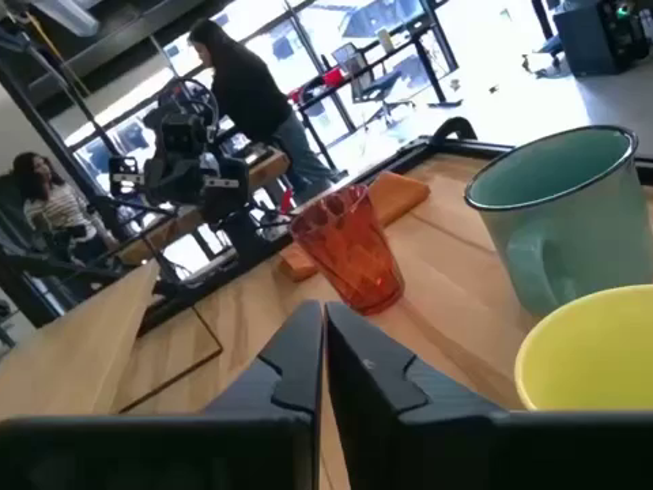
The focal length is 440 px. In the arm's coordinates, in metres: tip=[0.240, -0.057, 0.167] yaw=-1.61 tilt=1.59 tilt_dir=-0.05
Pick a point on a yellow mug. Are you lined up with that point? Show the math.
Yellow mug: at (633, 346)
Where the gripper would land, going straight down: below the picture
Error right in the picture ≈ 0.096 m
Error up in the picture ≈ 0.072 m
Picture right, in the arm's axes = (cos(yaw), sin(yaw)) = (cos(-1.61), sin(-1.61)) = (-0.039, -0.999)
Picture up, in the arm's axes = (-sin(yaw), cos(yaw)) = (0.999, -0.039)
Move = error right * picture right + error up * picture up = 0.096 * (-0.039, -0.999) + 0.072 * (0.999, -0.039) = (0.068, -0.099) m
New position = tip + move = (0.240, -0.057) + (0.068, -0.099) = (0.308, -0.156) m
Length of the move = sqrt(0.068^2 + (-0.099)^2) = 0.120 m
Lined up (within 0.02 m)? 0.120 >= 0.02, so no
